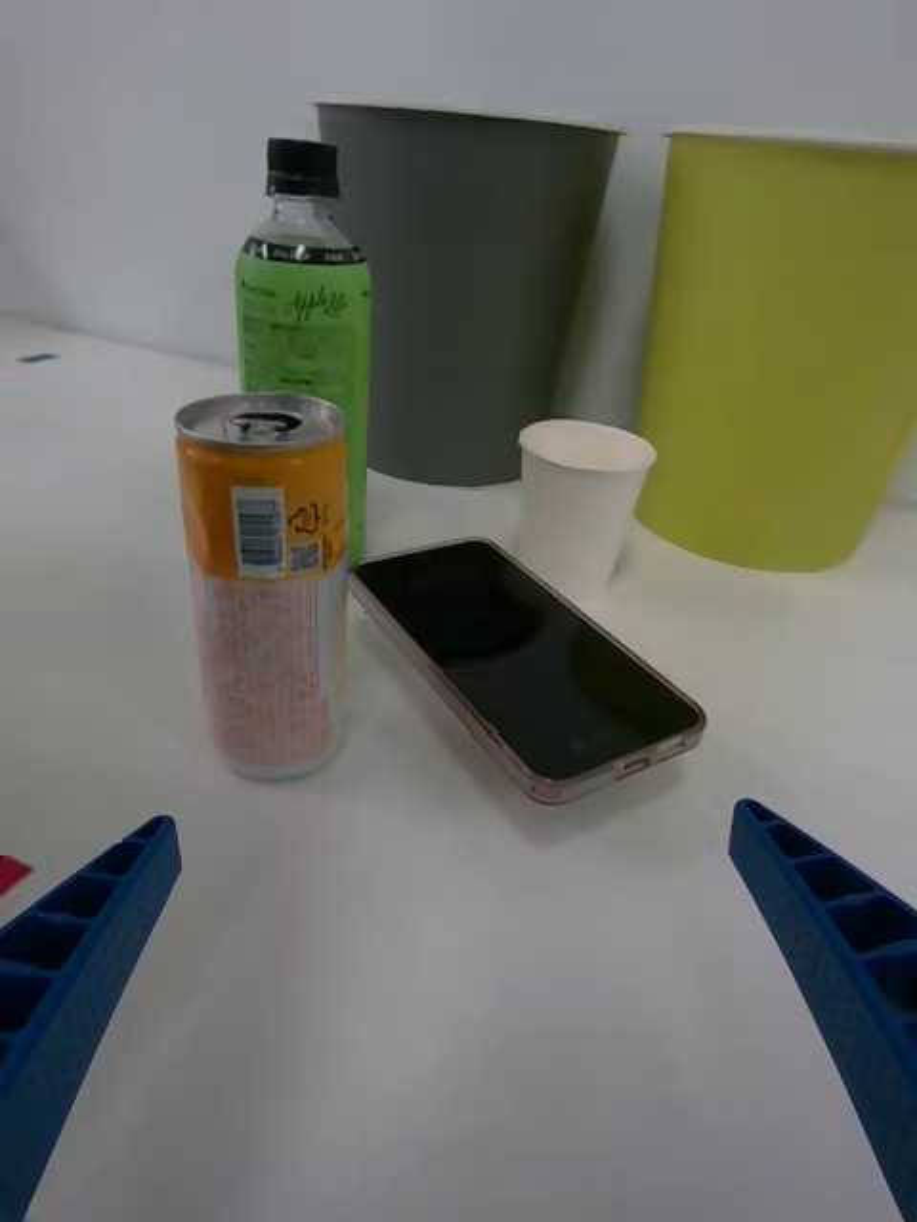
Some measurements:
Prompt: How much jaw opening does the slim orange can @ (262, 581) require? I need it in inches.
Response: 2.0 in

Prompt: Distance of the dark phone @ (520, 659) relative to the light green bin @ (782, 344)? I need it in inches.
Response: 9.5 in

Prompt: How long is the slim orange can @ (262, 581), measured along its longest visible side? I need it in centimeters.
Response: 13.8 cm

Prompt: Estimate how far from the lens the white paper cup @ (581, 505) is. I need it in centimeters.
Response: 37.8 cm

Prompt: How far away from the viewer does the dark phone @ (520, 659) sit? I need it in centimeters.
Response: 29.8 cm

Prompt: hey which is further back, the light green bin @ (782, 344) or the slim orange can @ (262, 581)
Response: The light green bin

